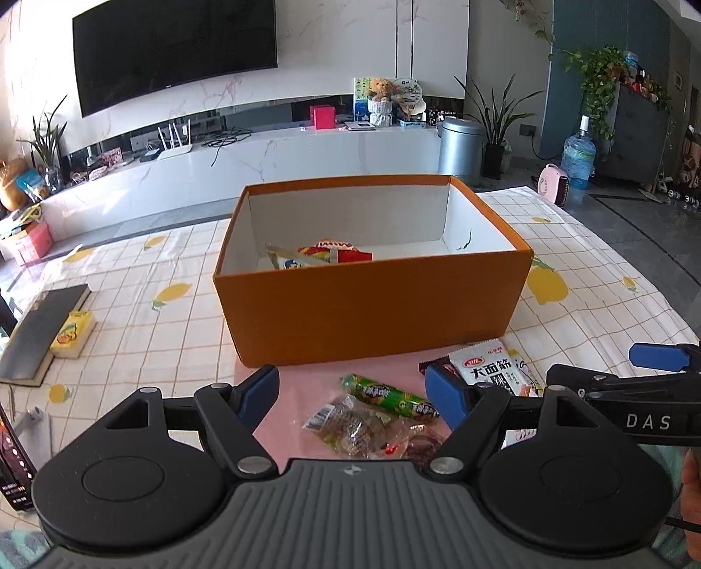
1. Report the depth value at pixel <423, 431>. Tell me briefly.
The z-distance from the camera to pixel <423, 431> is 0.24 meters.
2. Compute the depth of pixel <542, 159> in camera coordinates. Tell me briefly.
The range from the camera to pixel <542, 159> is 2.13 meters.
3. Please determine how far apart pixel <392, 83> and pixel <280, 32> are. Tell me briefly.
Pixel <392, 83> and pixel <280, 32> sit about 0.70 meters from each other.
